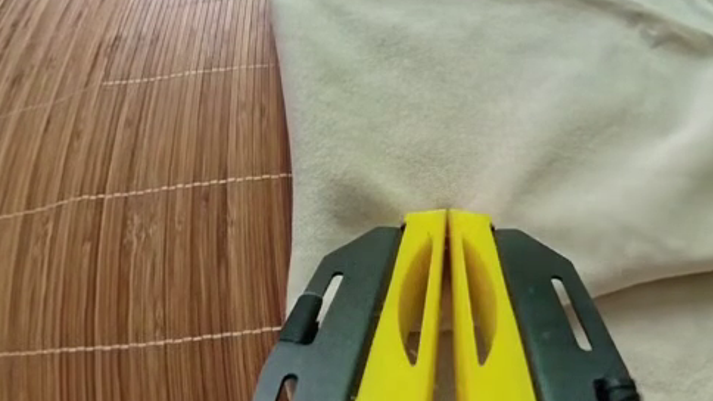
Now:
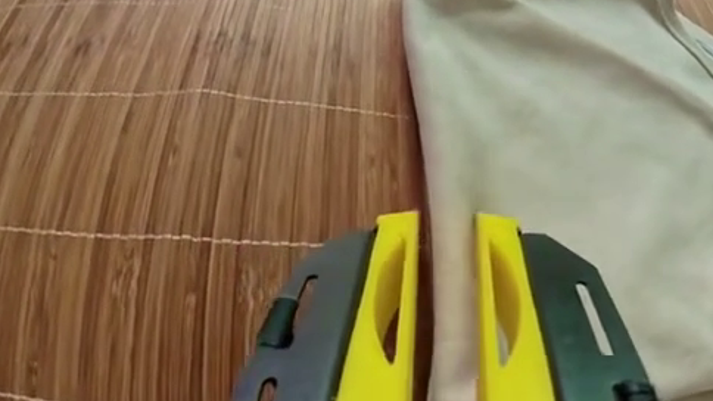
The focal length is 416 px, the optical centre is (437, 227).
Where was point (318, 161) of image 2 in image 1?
[193, 115]
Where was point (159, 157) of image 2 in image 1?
[69, 142]
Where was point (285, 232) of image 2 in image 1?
[164, 178]
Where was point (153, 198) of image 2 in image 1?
[64, 173]
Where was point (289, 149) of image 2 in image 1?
[169, 112]
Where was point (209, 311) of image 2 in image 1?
[101, 254]
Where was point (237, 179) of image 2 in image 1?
[127, 144]
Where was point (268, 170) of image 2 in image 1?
[151, 132]
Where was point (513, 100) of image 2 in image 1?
[379, 26]
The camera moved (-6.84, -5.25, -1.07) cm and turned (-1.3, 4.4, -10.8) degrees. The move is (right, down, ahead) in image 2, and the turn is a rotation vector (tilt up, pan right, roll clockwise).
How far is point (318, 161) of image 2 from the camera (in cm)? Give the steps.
In image 1: (193, 115)
Lens distortion: too large to triangulate
Depth: about 18.1 cm
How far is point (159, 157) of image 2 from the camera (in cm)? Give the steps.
In image 1: (69, 142)
Lens distortion: too large to triangulate
Depth: about 15.6 cm
